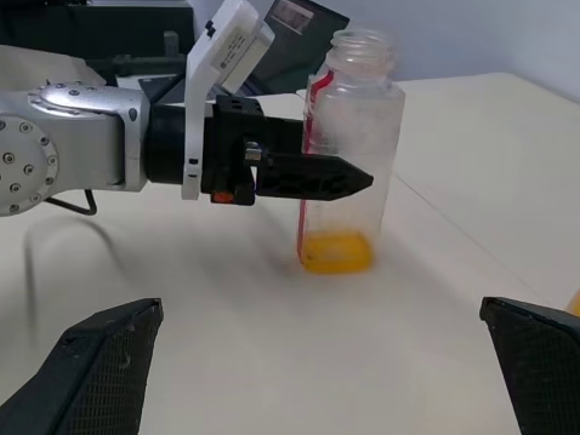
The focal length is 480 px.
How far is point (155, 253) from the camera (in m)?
0.356
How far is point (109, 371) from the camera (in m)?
0.075
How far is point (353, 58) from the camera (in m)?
0.265
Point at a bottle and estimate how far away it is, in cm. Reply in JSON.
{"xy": [354, 109], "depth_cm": 27.8}
